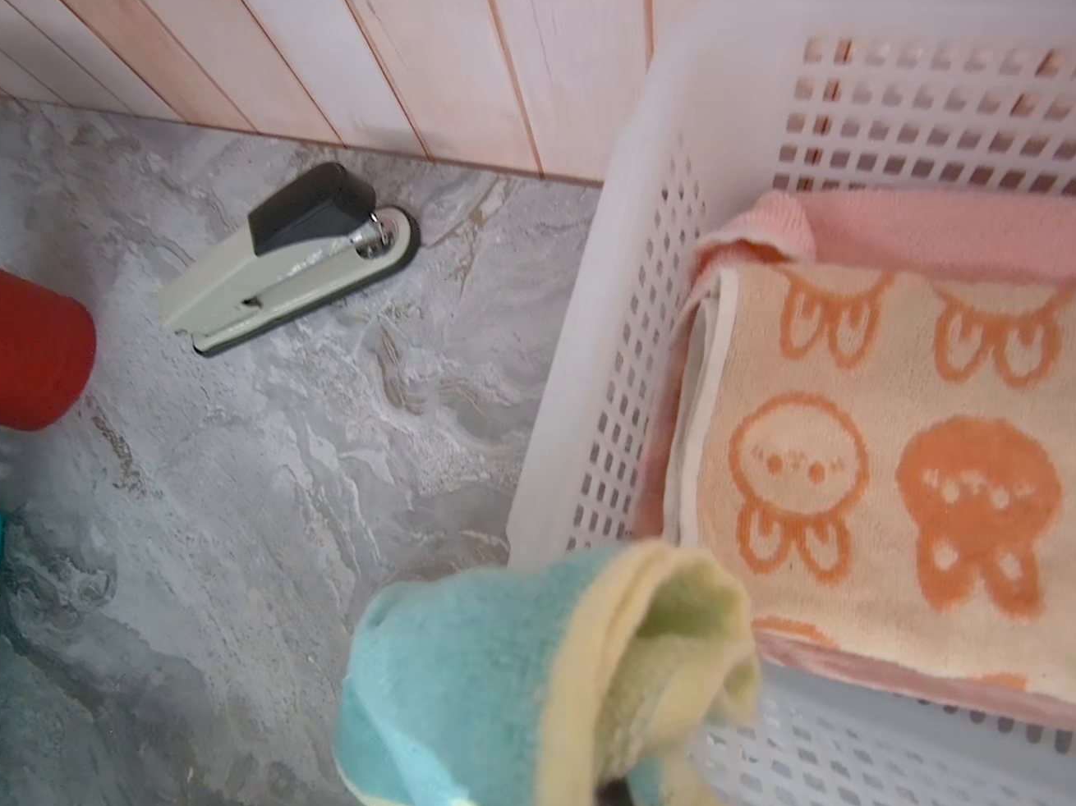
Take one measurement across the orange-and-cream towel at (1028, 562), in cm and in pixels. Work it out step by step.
True size ≈ 14.2 cm
Edges: (1015, 714), (1054, 286)
Apparent size = √((1054 − 1015)² + (714 − 286)²) = 430 px
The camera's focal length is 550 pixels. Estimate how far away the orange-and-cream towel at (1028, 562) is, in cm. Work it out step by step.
Distance from the camera = focal length × true size / apparent size = 550 × 14.2 / 430 = 18.2 cm
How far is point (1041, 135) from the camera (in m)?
0.201
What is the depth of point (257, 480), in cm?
32.1
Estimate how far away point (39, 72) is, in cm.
39.7
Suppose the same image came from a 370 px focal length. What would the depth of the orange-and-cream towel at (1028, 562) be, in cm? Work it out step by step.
Distance from the camera = focal length × true size / apparent size = 370 × 14.2 / 430 = 12.2 cm
